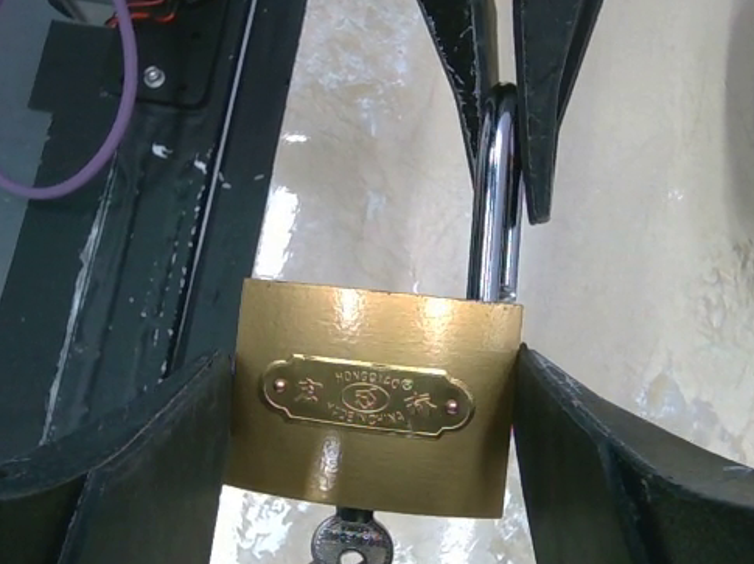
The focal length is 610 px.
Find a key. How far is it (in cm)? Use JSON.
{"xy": [344, 547], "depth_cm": 14.5}
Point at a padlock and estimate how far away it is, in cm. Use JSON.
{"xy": [375, 396], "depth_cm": 13.9}
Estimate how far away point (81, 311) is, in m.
0.378
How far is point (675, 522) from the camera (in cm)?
6.4
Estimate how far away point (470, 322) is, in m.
0.141
